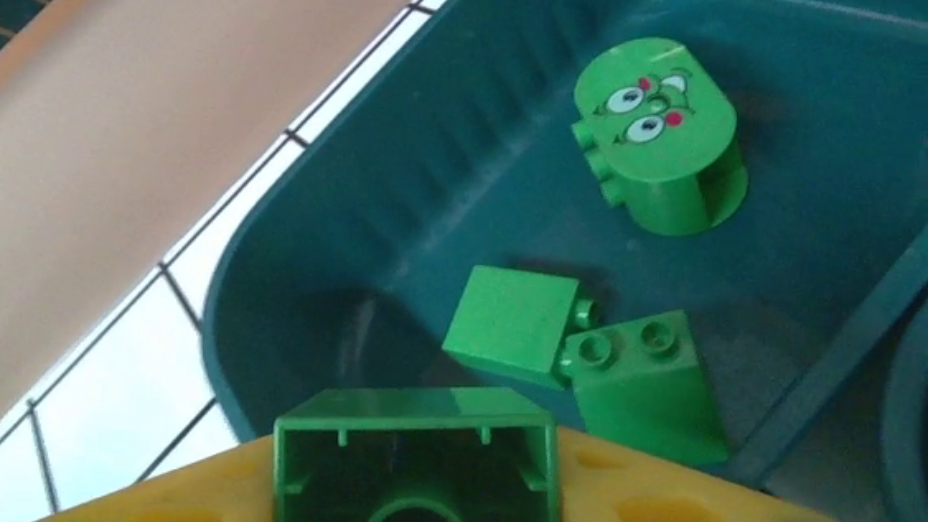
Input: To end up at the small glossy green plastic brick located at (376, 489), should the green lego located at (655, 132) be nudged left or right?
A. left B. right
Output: A
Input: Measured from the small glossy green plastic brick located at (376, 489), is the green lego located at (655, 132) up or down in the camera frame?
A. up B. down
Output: A
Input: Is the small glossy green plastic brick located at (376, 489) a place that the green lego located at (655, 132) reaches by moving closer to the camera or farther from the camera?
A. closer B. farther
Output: A
